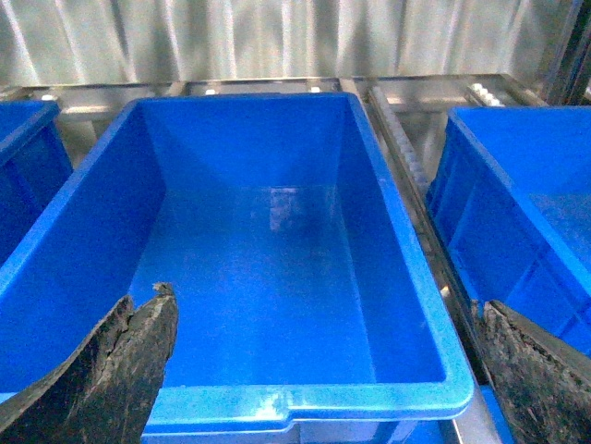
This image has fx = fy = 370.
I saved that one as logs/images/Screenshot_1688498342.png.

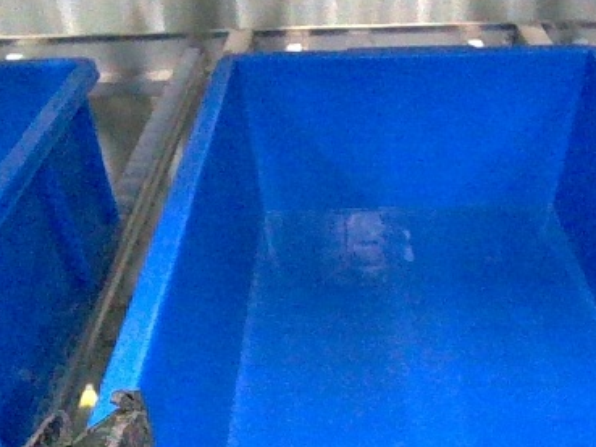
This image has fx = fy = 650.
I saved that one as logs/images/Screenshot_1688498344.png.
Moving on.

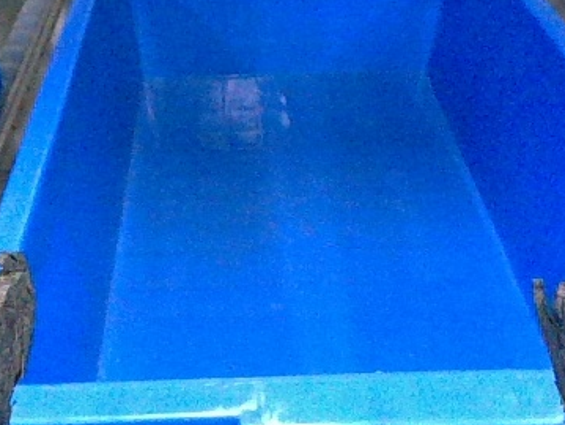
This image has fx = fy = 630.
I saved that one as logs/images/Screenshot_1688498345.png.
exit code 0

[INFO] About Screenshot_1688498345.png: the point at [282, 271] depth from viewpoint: 51.0 cm
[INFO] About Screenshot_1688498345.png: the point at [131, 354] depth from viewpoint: 44.9 cm
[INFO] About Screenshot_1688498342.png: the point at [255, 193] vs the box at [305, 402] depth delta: 47.6 cm
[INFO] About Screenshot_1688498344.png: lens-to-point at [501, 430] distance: 45.8 cm
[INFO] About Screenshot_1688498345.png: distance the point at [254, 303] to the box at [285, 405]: 25.7 cm
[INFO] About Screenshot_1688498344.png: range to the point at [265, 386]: 52.1 cm
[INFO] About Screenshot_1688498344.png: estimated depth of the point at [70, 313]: 56.9 cm
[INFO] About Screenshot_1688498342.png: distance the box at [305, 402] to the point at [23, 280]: 25.9 cm
